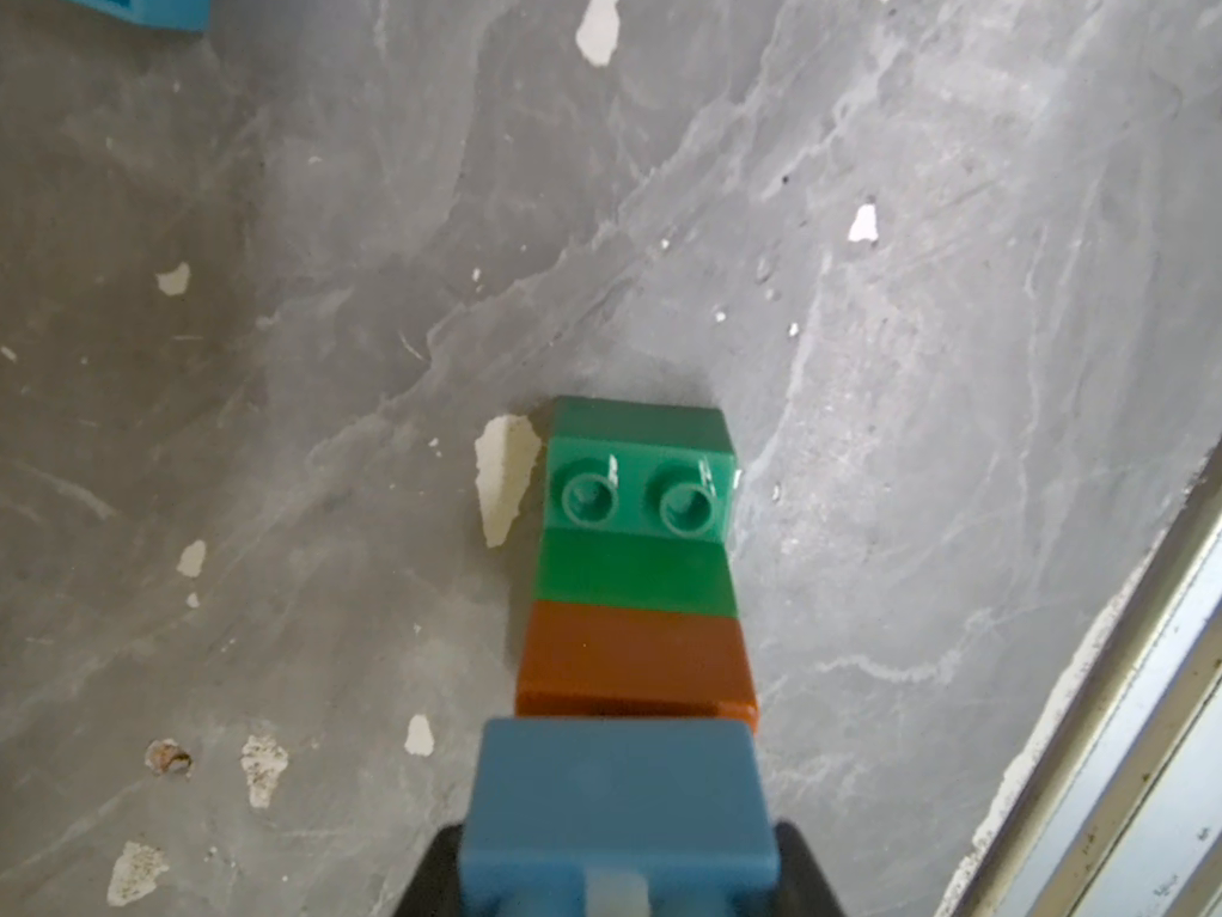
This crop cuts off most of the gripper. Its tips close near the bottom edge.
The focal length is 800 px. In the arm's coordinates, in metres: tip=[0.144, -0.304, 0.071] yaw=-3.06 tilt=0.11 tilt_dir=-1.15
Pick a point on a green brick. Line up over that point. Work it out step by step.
Green brick: at (642, 463)
Spot straight below the gripper: (597, 873)
Gap right in the picture ≈ 0.005 m
Gap up in the picture ≈ 0.029 m
Picture right, in the arm's axes = (cos(yaw), sin(yaw)) = (cos(-3.06), sin(-3.06)) = (-0.997, -0.082)
Picture up, in the arm's axes = (-sin(yaw), cos(yaw)) = (0.082, -0.997)
Move = gap right · picture right + gap up · picture up = 0.005 · (-0.997, -0.082) + 0.029 · (0.082, -0.997) = (-0.003, -0.029) m
Target = tip + move = (0.144, -0.304) + (-0.003, -0.029) = (0.141, -0.333) m
Length of the move = √((-0.003)² + (-0.029)²) = 0.029 m
Lined up already (within 0.02 m)? 0.029 ≥ 0.02, so no
